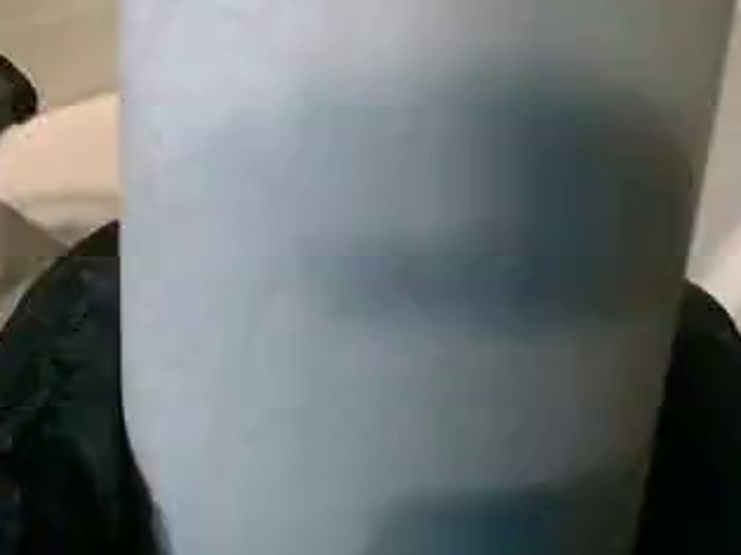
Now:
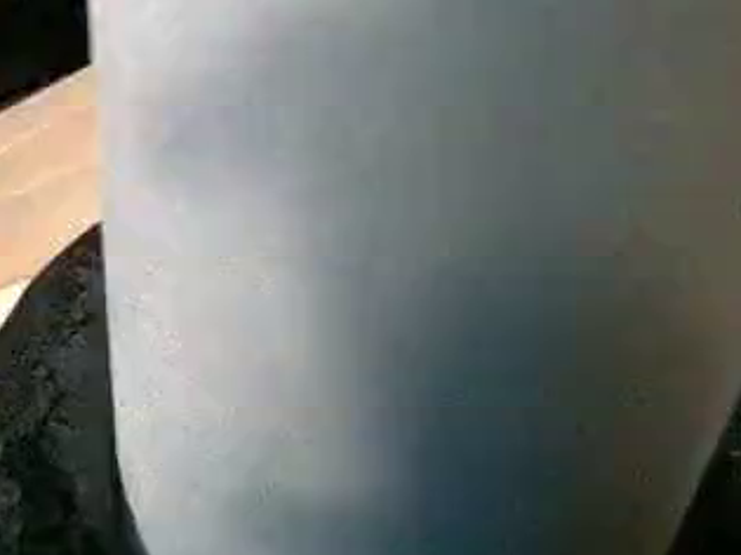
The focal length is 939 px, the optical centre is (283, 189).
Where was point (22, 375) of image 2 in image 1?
on the gripper
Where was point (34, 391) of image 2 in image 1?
on the gripper
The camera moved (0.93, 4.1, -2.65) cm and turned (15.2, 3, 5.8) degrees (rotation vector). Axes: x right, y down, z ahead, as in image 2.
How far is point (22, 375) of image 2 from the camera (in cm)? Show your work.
Match in image 1: it moves with the camera, so can't triangulate
Depth by eye: about 7.4 cm
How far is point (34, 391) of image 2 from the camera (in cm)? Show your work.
Match in image 1: it moves with the camera, so can't triangulate
Depth by eye: about 7.2 cm
